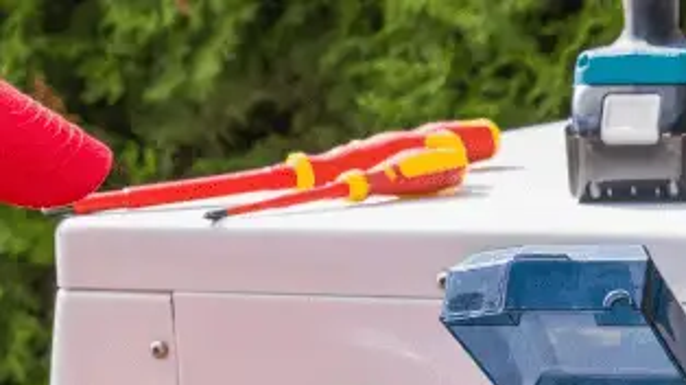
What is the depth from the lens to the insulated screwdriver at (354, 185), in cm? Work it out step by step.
Opposite edges: (209, 221), (459, 136)
Actual span parallel to the image plane ≈ 14.8 cm
Span in pixels = √((459 − 209)² + (221 − 136)²) = 264 px
Focal length ≈ 4570 px
Depth = focal length × actual span ÷ span in pixels = 4570 × 14.8 ÷ 264 = 256.2 cm
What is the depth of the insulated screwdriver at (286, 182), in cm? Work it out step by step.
Opposite edges: (76, 212), (496, 126)
Actual span parallel to the image plane ≈ 24.5 cm
Span in pixels = √((496 − 76)² + (212 − 126)²) = 429 px
Depth = focal length × actual span ÷ span in pixels = 4570 × 24.5 ÷ 429 = 261.0 cm
